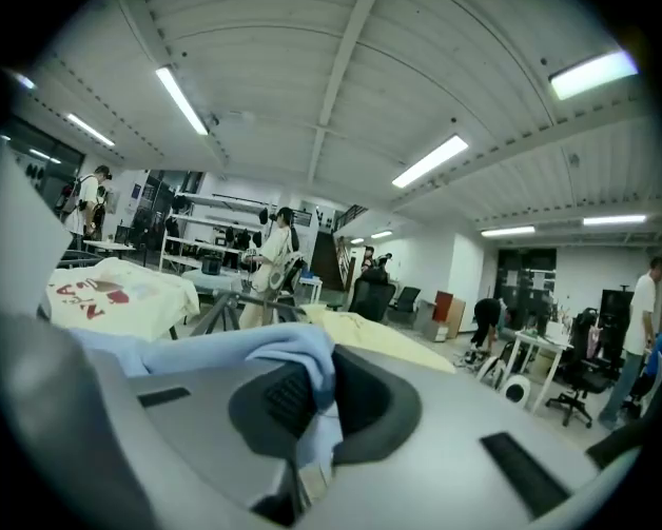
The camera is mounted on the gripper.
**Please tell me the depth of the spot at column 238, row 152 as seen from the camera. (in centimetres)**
249.2 centimetres

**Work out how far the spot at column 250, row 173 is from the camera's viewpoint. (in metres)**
2.901 metres

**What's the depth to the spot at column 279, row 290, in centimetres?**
136.5 centimetres

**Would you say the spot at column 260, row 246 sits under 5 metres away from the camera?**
yes

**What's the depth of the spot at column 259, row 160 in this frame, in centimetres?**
277.5 centimetres

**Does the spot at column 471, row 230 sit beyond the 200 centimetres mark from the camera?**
yes

